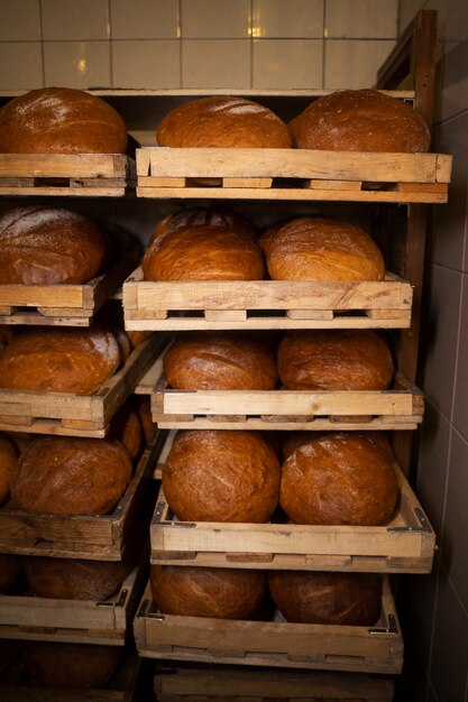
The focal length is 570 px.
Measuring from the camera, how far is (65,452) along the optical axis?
2244mm

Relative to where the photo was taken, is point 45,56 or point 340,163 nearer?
point 340,163

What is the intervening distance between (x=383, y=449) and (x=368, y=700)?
956 mm

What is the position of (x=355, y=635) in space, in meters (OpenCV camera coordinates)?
(0.44, 1.02, 2.06)

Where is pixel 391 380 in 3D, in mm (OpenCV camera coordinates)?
(613, 116, 2234)

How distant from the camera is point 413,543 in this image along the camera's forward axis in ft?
6.52

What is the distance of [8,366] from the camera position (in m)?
2.22

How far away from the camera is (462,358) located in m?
2.04

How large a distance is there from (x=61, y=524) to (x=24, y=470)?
0.29m

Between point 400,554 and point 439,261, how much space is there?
1.14 m

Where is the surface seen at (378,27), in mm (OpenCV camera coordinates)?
(726, -1624, 2875)

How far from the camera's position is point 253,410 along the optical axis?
2.02m

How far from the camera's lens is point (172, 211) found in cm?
304

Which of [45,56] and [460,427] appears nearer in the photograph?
[460,427]

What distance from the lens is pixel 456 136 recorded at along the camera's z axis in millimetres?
2107

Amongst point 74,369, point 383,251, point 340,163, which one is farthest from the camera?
point 383,251

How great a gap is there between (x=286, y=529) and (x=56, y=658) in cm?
115

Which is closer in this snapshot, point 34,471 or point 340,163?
point 340,163

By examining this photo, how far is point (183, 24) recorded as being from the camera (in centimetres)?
290

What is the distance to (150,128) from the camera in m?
2.84

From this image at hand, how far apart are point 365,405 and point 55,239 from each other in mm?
1298

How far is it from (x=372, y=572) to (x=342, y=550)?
23cm

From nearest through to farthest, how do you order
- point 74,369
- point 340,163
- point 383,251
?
point 340,163
point 74,369
point 383,251
